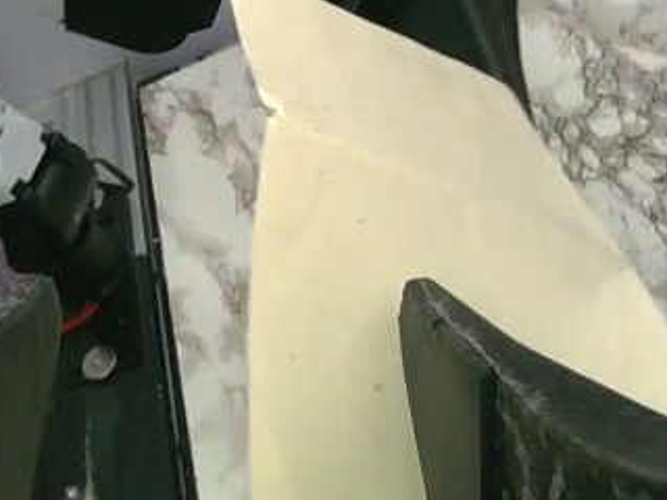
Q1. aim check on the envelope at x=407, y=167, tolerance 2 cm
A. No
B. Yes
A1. A.

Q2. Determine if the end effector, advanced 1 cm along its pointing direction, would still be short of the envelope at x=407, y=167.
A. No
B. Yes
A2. B.

